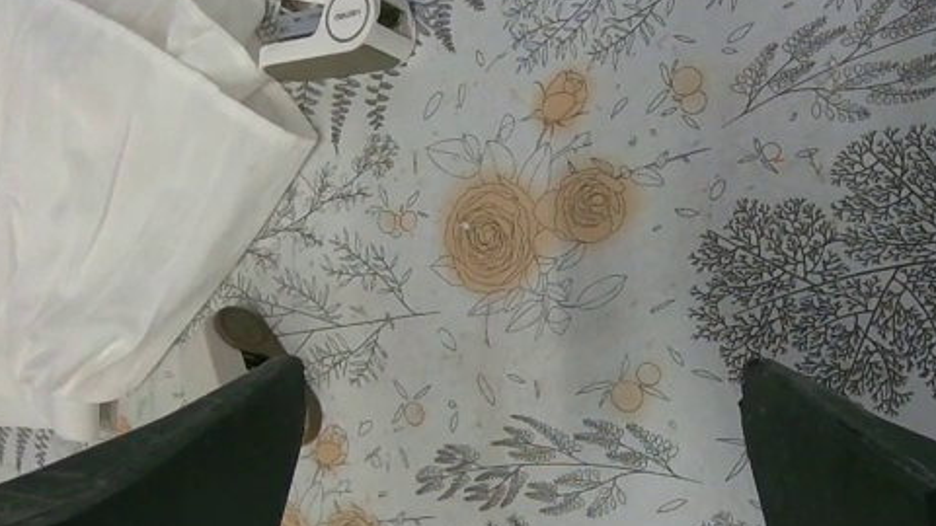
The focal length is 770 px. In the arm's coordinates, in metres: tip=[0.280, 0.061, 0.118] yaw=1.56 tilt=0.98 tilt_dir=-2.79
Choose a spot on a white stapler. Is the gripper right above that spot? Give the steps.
White stapler: at (344, 26)
Going straight down, the gripper lands at: (690, 342)
Gap right in the image ≈ -0.120 m
Gap up in the image ≈ 0.115 m
Image right, in the arm's axes = (cos(yaw), sin(yaw)) = (cos(1.56), sin(1.56)) = (0.011, 1.000)
Image up, in the arm's axes = (-sin(yaw), cos(yaw)) = (-1.000, 0.011)
Move = gap right × image right + gap up × image up = -0.120 × (0.011, 1.000) + 0.115 × (-1.000, 0.011) = (-0.116, -0.119) m
New position = tip + move = (0.280, 0.061) + (-0.116, -0.119) = (0.164, -0.058) m
Distance to move = √((-0.116)² + (-0.119)²) = 0.166 m
Lined up (within 0.02 m)? 0.166 ≥ 0.02, so no
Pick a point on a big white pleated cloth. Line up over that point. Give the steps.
Big white pleated cloth: at (96, 143)
Going straight down, the gripper lands at: (690, 342)
Gap right in the image ≈ -0.252 m
Gap up in the image ≈ 0.082 m
Image right, in the arm's axes = (cos(yaw), sin(yaw)) = (cos(1.56), sin(1.56)) = (0.011, 1.000)
Image up, in the arm's axes = (-sin(yaw), cos(yaw)) = (-1.000, 0.011)
Move = gap right × image right + gap up × image up = -0.252 × (0.011, 1.000) + 0.082 × (-1.000, 0.011) = (-0.085, -0.251) m
New position = tip + move = (0.280, 0.061) + (-0.085, -0.251) = (0.195, -0.190) m
Distance to move = √((-0.085)² + (-0.251)²) = 0.265 m
Lined up before moving (within 0.02 m)? 0.265 ≥ 0.02, so no
